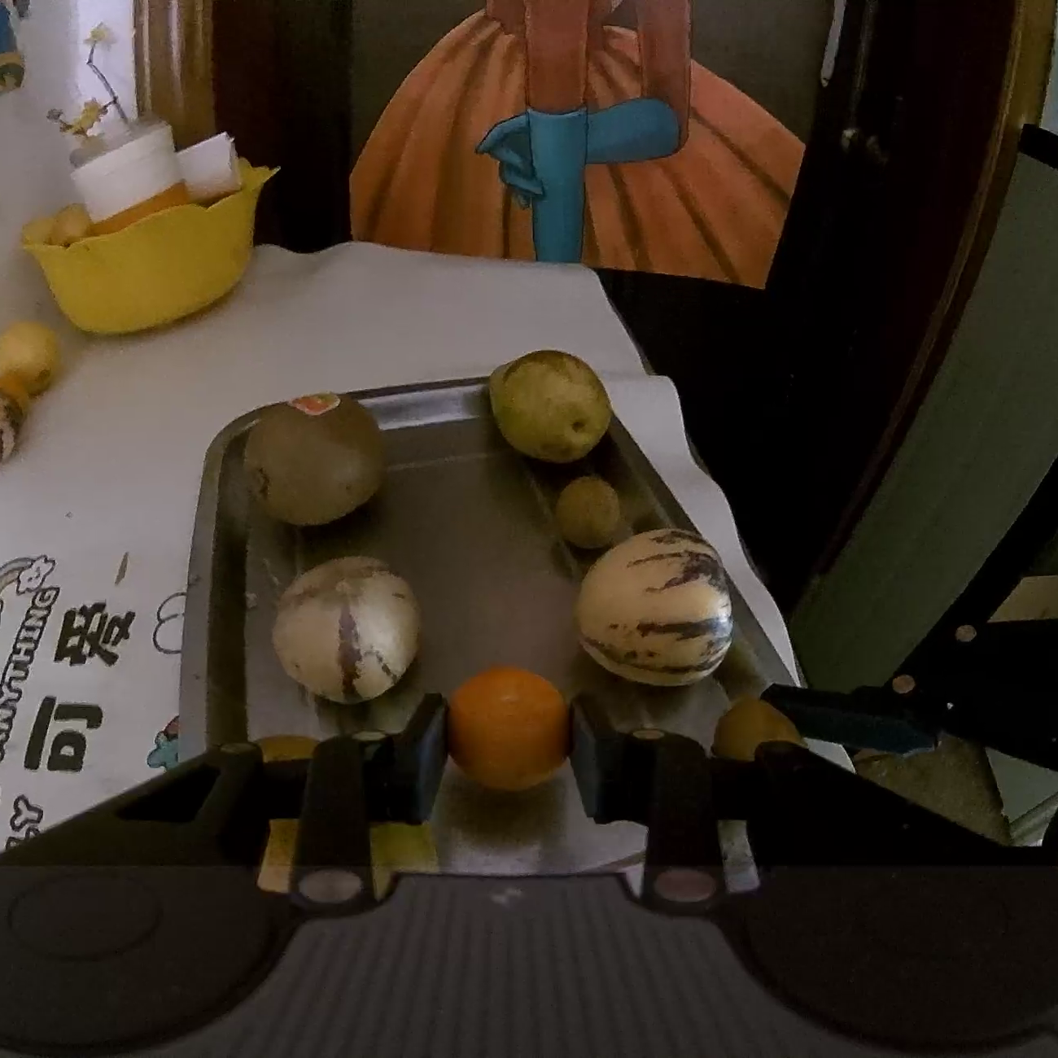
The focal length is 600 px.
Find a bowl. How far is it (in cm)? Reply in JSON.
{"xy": [160, 269], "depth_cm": 32.5}
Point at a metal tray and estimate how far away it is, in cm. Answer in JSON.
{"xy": [459, 519], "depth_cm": 26.0}
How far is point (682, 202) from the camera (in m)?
0.671
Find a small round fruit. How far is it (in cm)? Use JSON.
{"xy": [509, 721], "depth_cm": 13.8}
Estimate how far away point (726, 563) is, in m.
0.255
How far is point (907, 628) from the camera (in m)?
0.696
